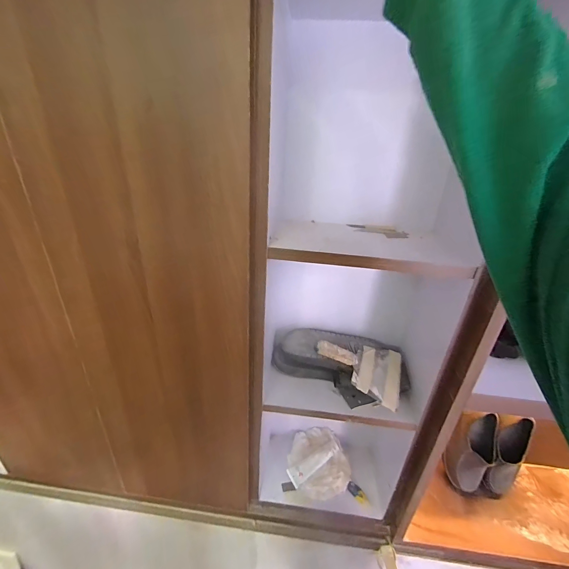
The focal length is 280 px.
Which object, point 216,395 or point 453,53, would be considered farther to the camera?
point 216,395

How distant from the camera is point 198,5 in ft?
1.023

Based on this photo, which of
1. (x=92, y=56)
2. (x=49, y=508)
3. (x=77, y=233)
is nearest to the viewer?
(x=92, y=56)

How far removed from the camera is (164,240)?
43.9cm

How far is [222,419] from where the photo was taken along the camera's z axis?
606 millimetres

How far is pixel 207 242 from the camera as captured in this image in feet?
1.412

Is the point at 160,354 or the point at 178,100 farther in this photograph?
the point at 160,354

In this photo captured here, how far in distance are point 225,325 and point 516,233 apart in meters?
0.415

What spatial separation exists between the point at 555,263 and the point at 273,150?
1.622ft

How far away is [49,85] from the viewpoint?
0.367m

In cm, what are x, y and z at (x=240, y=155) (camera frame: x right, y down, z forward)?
(-5.8, -17.0, 36.9)

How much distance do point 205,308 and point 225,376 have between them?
15.4cm

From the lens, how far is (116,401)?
2.046 ft

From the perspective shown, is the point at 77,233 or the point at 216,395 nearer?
the point at 77,233

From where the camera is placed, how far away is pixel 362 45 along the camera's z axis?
45.2cm

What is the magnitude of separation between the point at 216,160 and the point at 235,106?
0.222 ft

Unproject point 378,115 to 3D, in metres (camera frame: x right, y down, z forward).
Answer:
(0.170, -0.306, 0.511)

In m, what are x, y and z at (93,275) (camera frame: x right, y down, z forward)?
(-0.328, -0.015, 0.482)

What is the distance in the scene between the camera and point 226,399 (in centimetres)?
57.4

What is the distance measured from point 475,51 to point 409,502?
0.829 meters

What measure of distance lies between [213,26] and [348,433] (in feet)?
3.276

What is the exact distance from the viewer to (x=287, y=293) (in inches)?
27.62

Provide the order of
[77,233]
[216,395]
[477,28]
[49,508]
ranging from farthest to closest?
1. [49,508]
2. [216,395]
3. [77,233]
4. [477,28]
